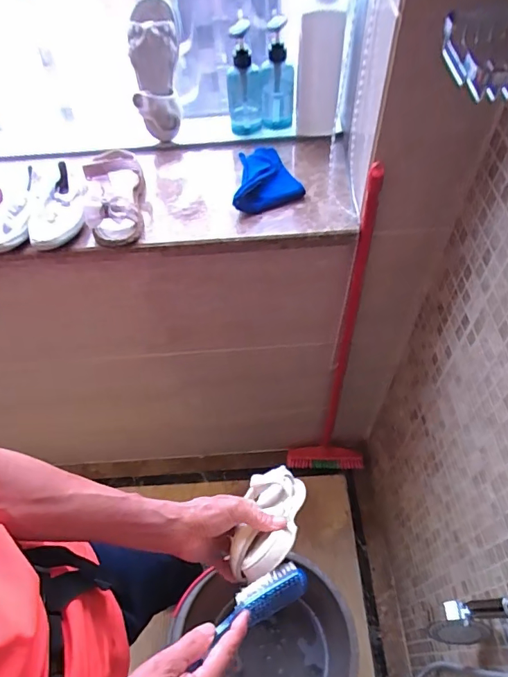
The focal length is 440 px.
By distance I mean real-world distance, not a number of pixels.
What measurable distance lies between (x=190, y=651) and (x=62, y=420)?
40.86 inches

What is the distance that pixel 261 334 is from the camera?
0.998m

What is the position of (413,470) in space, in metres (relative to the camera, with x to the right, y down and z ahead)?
(0.356, 0.296, 0.944)

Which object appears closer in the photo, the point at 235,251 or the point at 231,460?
the point at 235,251

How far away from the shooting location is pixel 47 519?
399 millimetres

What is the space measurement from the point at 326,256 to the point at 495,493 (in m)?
0.467

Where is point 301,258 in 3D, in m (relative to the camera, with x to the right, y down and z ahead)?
(0.083, -0.135, 0.797)

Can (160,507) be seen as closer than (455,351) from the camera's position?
Yes

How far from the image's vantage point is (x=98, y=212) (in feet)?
2.312

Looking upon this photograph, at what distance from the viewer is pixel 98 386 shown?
115.8 cm

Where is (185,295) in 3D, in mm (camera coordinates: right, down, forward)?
(-132, -77, 873)

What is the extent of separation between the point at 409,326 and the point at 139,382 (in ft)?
2.243

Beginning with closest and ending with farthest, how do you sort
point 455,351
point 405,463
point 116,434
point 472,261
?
point 472,261, point 455,351, point 405,463, point 116,434

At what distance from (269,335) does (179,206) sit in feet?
1.103

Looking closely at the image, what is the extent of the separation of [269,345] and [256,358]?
6.5 cm

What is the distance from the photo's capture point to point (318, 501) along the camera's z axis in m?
1.314

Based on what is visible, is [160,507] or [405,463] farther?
[405,463]

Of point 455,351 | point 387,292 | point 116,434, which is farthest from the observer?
point 116,434

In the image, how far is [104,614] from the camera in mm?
457

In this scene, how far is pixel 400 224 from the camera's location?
748 mm

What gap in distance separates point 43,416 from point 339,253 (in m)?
0.961

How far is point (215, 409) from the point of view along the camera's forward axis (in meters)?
1.276

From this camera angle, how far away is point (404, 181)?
0.693 meters
